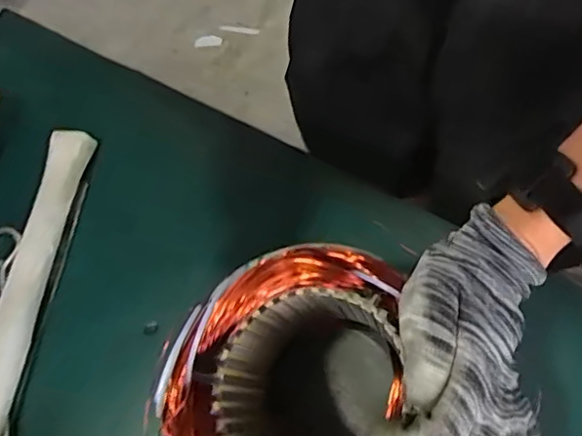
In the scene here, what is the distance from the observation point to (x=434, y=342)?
26.0 centimetres

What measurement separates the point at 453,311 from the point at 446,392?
1.48 inches

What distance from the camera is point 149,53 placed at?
1.574 meters

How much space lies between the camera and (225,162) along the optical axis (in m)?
0.594

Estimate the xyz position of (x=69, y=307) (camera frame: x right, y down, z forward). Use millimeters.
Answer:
(-173, 72, 517)

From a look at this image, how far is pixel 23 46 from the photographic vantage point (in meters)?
0.603

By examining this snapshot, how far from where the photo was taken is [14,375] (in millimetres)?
490

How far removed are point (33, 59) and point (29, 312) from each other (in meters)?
0.242

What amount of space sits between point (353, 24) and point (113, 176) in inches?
10.45

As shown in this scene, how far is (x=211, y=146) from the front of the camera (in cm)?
59.9

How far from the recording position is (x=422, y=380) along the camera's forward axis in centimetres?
25.8

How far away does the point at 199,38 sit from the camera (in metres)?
1.465

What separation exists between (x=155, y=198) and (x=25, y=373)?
174 mm

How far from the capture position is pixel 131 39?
5.171ft

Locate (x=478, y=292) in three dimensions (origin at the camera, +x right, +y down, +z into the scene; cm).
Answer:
(9.3, 3.7, 27.3)

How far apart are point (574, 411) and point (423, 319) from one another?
9.37 inches

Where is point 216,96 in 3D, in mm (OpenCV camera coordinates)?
(-163, -292, 1423)
